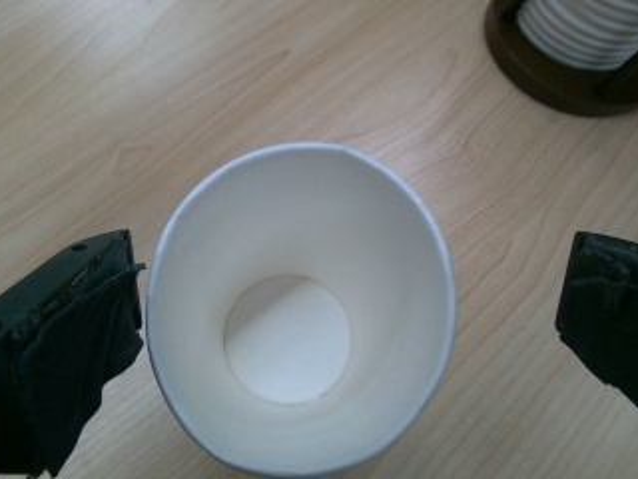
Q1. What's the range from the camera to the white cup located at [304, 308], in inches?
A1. About 7.3 in from the camera.

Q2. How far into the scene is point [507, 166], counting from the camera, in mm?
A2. 225 mm, roughly.

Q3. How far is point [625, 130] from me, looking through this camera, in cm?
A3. It's about 24.0 cm away.

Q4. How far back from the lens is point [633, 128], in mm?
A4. It's roughly 241 mm from the lens.

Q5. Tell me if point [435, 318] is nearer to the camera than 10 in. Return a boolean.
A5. True

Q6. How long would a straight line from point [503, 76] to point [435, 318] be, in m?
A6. Approximately 0.193 m.

